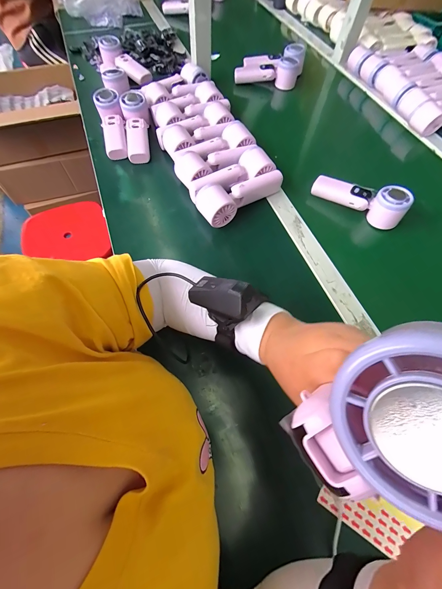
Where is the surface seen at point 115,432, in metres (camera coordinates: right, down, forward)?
(-0.079, 0.103, 0.191)

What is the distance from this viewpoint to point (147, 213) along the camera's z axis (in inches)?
18.75

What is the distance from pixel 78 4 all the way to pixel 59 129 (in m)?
0.36

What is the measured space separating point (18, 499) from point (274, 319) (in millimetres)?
211

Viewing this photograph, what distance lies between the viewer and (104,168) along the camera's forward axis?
53.0cm

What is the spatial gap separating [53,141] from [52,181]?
0.742 ft

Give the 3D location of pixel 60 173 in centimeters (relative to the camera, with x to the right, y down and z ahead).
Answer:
(-72.6, -54.7, 115.9)

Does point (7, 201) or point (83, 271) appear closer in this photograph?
point (83, 271)

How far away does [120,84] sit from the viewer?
1.976ft

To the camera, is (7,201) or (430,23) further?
(7,201)

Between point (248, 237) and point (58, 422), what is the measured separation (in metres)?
0.40

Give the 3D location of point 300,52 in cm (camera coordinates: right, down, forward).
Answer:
(21.2, -64.4, 67.9)

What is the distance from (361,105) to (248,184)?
0.56m

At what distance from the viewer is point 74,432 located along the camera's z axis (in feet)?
0.57

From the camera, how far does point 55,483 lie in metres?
0.16

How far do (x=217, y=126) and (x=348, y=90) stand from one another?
0.53m

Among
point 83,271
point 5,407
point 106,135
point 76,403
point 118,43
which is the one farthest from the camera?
point 118,43

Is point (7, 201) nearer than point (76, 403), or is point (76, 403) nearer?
point (76, 403)

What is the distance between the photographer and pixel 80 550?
0.498 ft

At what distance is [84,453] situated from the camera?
171mm

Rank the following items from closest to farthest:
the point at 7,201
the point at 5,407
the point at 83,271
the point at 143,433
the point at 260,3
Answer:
1. the point at 5,407
2. the point at 143,433
3. the point at 83,271
4. the point at 260,3
5. the point at 7,201

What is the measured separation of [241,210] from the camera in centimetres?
47.6

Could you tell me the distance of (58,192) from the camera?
4.028 feet
